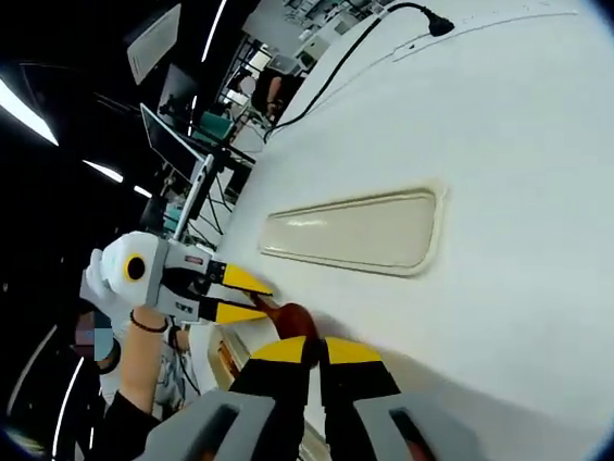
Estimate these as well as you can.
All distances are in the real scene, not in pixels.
dist pixel x=182, y=398 to pixel x=222, y=78 - 568.6 cm
distance to pixel x=183, y=77 minus distance to pixel x=330, y=66 - 74.4 cm
sensor-to-pixel x=222, y=78 distance - 418.9 cm
pixel x=503, y=320 observed depth - 6.5 cm
camera range to pixel x=182, y=398 - 51.7 cm
pixel x=227, y=304 depth value - 19.9 cm
